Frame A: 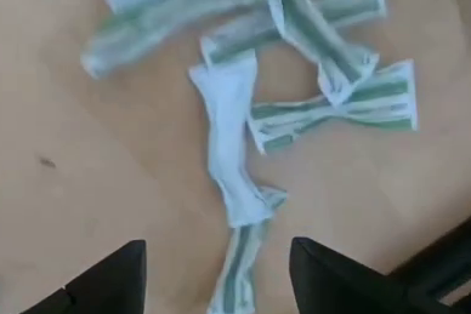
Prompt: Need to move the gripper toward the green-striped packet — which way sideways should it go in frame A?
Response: right

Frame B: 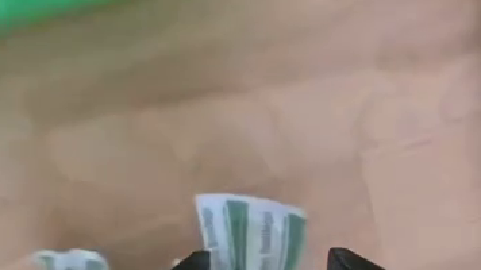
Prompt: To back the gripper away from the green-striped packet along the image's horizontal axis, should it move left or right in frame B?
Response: right

